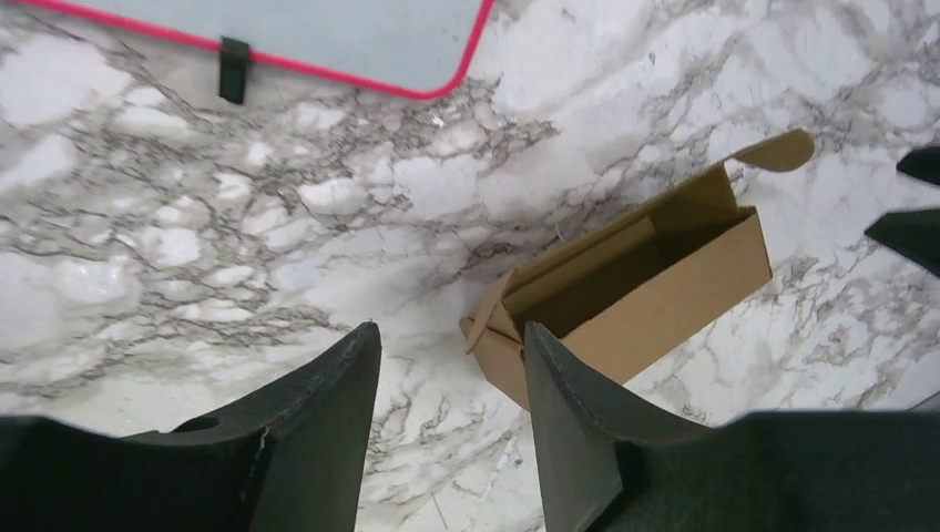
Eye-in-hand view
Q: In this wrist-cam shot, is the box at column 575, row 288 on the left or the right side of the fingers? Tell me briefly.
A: Looks like right.
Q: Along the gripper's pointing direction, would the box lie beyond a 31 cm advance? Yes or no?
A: no
